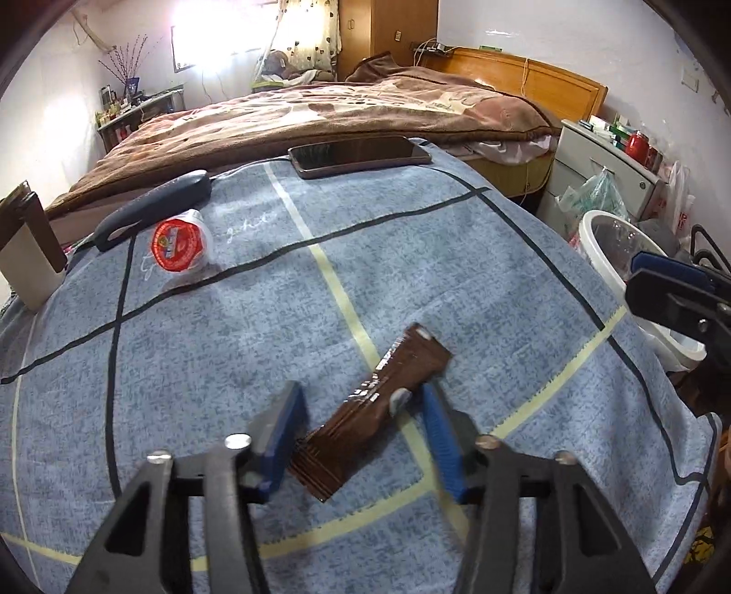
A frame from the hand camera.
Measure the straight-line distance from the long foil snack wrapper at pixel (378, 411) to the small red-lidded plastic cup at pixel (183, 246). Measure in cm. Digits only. 16.6
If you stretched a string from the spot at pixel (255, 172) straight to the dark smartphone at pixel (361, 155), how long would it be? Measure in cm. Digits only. 11.8
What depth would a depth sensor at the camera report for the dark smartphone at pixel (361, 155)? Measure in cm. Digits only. 28.0
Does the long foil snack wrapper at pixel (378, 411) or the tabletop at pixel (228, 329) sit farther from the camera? tabletop
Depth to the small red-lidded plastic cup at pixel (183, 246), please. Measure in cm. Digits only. 16.3
